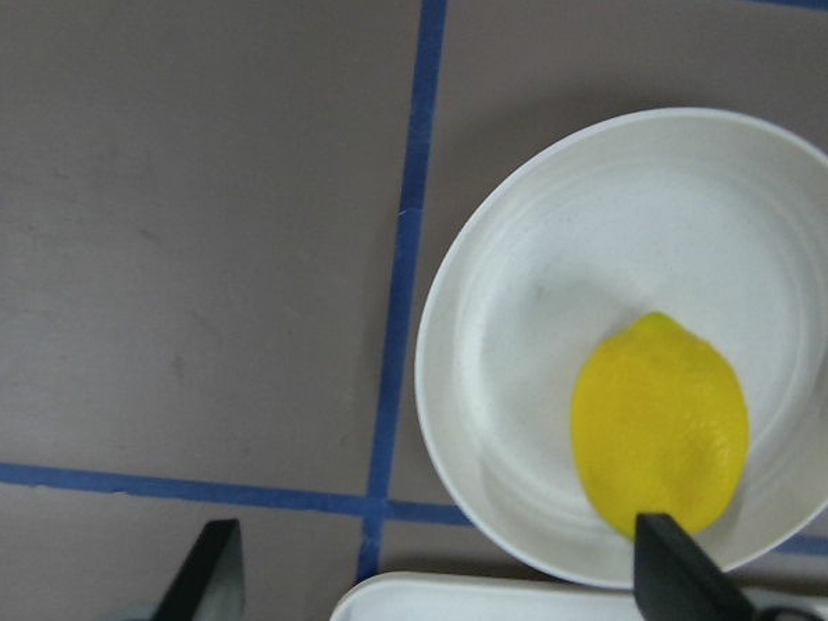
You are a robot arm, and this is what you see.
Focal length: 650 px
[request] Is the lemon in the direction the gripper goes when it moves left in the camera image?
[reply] no
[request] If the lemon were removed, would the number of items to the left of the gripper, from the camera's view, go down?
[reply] no
